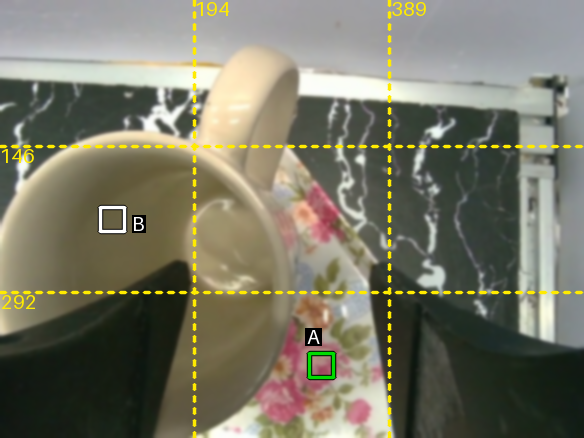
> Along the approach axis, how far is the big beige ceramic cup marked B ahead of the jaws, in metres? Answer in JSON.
{"result_m": 0.013}
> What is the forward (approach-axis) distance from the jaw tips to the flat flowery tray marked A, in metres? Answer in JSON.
{"result_m": 0.008}
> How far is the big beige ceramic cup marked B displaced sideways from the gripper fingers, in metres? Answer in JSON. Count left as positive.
{"left_m": 0.060}
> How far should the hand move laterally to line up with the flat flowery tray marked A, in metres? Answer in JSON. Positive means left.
{"left_m": -0.023}
